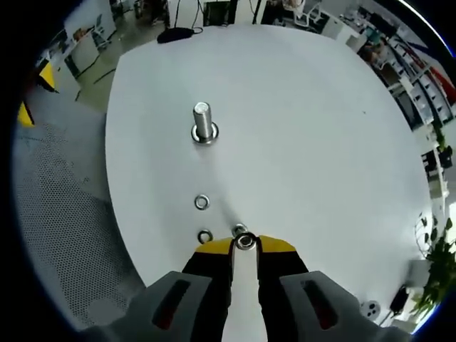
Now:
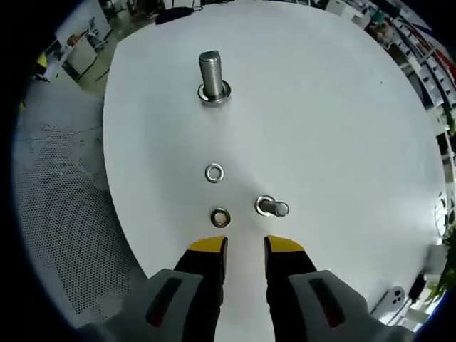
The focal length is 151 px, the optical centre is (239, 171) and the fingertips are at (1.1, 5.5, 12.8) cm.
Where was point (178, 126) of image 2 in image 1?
[173, 160]
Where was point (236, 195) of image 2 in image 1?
[218, 221]
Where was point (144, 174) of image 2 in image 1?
[143, 198]
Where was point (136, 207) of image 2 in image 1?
[136, 223]
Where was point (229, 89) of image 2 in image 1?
[217, 132]
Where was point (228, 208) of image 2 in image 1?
[211, 230]
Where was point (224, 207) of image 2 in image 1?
[208, 229]
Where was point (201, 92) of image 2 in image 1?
[193, 132]
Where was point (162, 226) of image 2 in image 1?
[158, 241]
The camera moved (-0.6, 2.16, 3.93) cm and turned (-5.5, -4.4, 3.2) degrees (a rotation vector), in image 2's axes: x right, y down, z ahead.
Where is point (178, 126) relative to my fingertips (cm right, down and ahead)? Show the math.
Same point in image 1: (173, 160)
Lens distortion: too large to triangulate
Depth ≈ 15.6 cm
Right of the camera ≈ -6.9 cm
Down from the camera ≈ -5.1 cm
From the fingertips = (right, down, depth) - fingertips = (-6.9, -5.1, 15.6) - (1.1, 5.5, 12.8) = (-8.0, -10.6, 2.8) cm
Between the fingers? no
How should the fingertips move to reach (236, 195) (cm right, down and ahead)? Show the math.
Same point in image 1: (218, 221)
Lens distortion: too large to triangulate
Depth ≈ 14.5 cm
Right of the camera = (x - centre x) * depth / focal length = (236 - 239) * 14.5 / 151 = -0.3 cm
Down from the camera = (y - centre y) * depth / focal length = (195 - 171) * 14.5 / 151 = 2.3 cm
From the fingertips = (right, down, depth) - fingertips = (-0.3, 2.3, 14.5) - (1.1, 5.5, 12.8) = (-1.4, -3.2, 1.7) cm
Between the fingers? no
